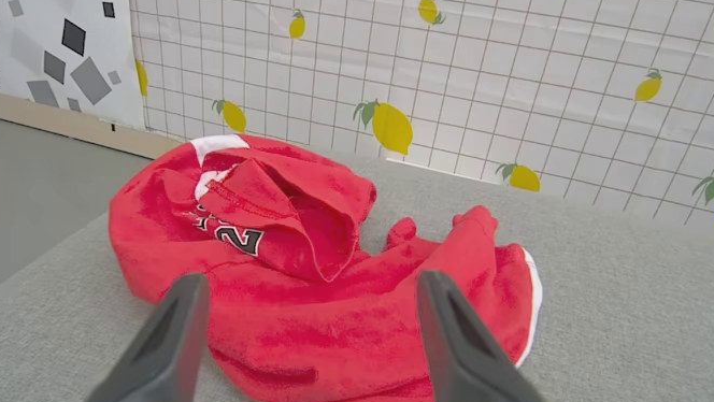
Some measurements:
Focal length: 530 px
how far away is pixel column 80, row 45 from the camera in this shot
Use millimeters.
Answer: 1125
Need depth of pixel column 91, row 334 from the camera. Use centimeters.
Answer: 26.8
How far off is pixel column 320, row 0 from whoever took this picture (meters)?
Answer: 0.945
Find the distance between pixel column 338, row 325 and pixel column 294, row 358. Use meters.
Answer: 0.027
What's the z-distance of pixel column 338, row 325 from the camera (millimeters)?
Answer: 248
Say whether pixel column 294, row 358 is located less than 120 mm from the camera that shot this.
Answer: No
